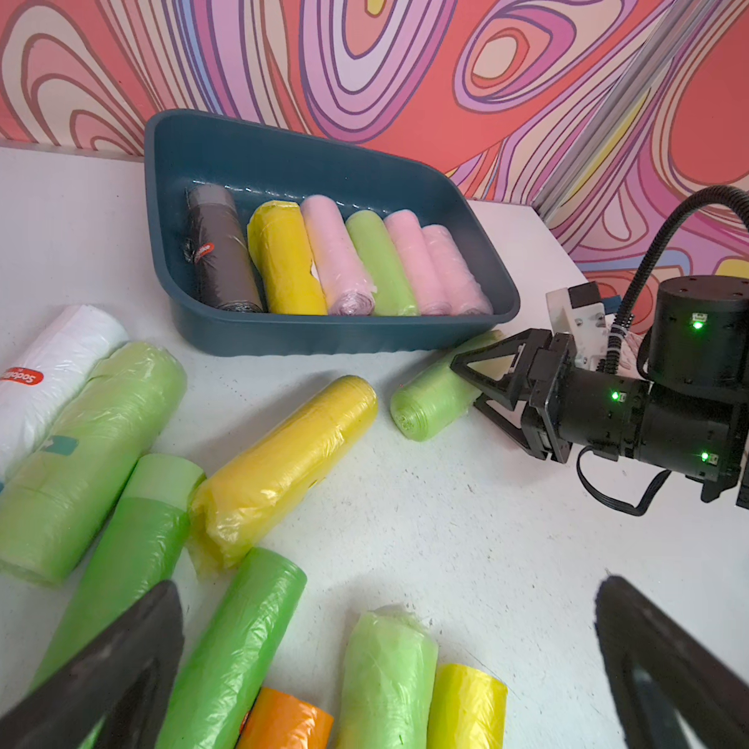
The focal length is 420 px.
Q: In which lateral direction, left or right, does the yellow roll at (467, 721) sit relative to the gripper? Reply in plain English.
A: I'd say right.
Q: How much reach is still needed along the approach axis to get level with the yellow roll at (467, 721)? Reply in plain English.
A: The yellow roll at (467, 721): 6.7 cm.
